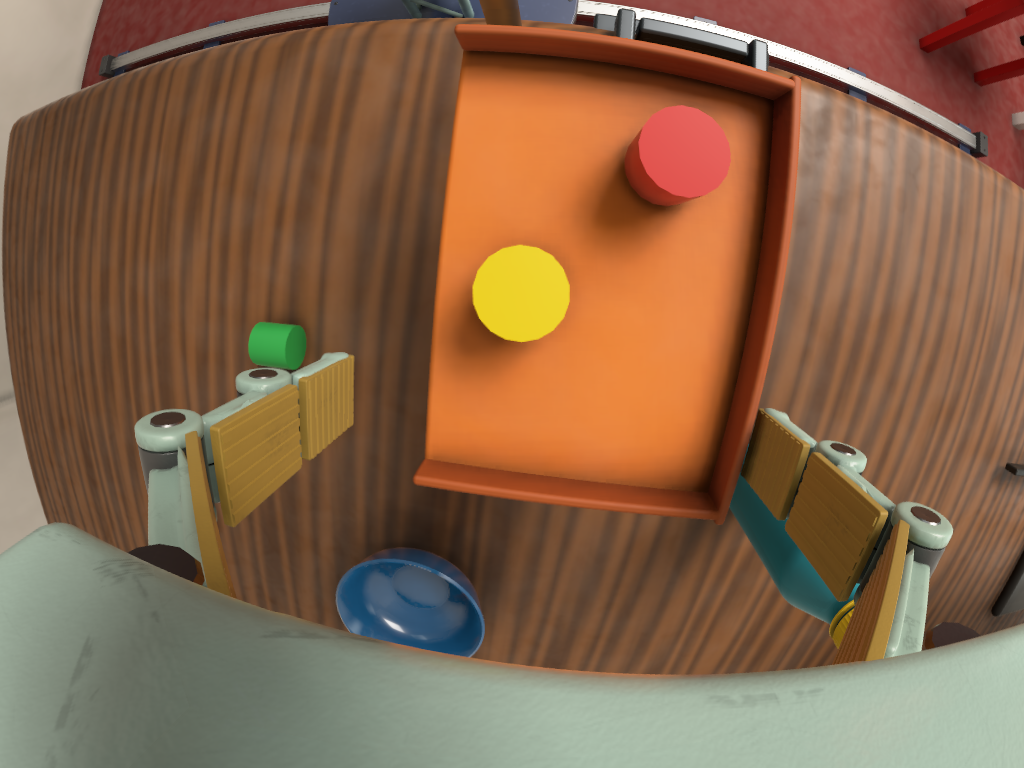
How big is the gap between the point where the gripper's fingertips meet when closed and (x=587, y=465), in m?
0.03

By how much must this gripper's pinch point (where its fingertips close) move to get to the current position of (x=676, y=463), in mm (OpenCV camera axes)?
(59, 23, 13)

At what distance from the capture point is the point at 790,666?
0.41m

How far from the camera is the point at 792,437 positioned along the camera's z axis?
0.516 feet

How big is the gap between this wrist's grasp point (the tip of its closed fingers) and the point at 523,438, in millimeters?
23

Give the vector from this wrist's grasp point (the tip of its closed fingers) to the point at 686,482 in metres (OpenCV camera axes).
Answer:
(0.065, 0.033, 0.015)

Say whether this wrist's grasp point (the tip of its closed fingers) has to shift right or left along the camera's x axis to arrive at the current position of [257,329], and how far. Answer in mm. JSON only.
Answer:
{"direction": "left", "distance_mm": 210}

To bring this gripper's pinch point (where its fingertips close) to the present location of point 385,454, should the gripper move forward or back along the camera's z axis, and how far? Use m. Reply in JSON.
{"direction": "forward", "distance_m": 0.174}

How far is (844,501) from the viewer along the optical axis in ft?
0.39

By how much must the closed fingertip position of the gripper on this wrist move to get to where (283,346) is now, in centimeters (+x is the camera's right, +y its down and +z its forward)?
(-18.4, -4.1, 12.1)

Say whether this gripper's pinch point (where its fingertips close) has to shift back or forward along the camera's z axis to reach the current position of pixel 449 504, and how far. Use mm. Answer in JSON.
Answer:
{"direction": "forward", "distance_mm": 182}

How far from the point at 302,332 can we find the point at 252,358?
0.04 meters

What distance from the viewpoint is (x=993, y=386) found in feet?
1.01

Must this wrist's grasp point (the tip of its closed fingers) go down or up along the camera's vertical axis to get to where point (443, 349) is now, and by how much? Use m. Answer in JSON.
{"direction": "up", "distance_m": 0.029}

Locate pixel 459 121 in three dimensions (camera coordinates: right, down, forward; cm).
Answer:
(-2.2, -11.0, 17.8)

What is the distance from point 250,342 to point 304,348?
45 mm

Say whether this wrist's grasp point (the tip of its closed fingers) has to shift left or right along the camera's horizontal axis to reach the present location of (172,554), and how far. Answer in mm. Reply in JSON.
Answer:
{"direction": "left", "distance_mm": 53}

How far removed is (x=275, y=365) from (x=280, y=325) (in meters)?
0.03

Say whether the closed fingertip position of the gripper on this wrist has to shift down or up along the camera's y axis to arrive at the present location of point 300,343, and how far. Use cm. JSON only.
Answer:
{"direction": "up", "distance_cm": 4.5}

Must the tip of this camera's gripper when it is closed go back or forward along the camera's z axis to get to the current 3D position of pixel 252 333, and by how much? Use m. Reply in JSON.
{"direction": "forward", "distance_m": 0.124}
